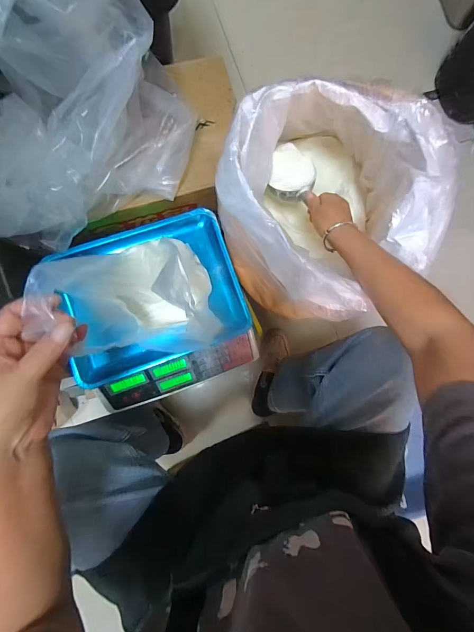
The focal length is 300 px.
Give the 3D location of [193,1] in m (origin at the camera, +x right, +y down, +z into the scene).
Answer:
(-0.127, -0.927, 0.898)

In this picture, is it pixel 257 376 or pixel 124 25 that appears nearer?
pixel 124 25

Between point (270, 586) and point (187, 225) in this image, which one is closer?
point (270, 586)

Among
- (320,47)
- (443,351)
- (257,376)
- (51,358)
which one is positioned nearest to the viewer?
(51,358)

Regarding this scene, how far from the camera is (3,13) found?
0.932 feet

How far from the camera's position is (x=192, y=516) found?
1.512 ft

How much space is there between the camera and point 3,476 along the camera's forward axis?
0.779 feet

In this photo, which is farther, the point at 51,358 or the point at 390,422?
the point at 390,422

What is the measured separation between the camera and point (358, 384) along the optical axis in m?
0.522

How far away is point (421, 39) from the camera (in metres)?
1.000

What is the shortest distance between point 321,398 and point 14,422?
46.3 cm

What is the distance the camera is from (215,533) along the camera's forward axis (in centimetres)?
44.9

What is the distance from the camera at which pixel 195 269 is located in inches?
17.73

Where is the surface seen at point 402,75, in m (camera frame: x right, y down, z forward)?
(0.584, -0.846, 1.070)

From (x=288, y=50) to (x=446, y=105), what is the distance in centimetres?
57.7

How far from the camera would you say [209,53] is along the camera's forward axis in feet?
3.153

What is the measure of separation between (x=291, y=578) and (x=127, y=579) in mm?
292

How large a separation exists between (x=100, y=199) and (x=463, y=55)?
1.104 m

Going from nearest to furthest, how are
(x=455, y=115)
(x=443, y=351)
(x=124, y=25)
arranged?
(x=443, y=351), (x=124, y=25), (x=455, y=115)

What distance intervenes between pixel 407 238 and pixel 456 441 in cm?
29.1

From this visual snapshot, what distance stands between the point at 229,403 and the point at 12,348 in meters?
0.671

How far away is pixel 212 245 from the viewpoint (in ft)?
1.581

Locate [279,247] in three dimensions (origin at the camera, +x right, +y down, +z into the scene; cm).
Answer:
(5.9, -9.3, 41.8)
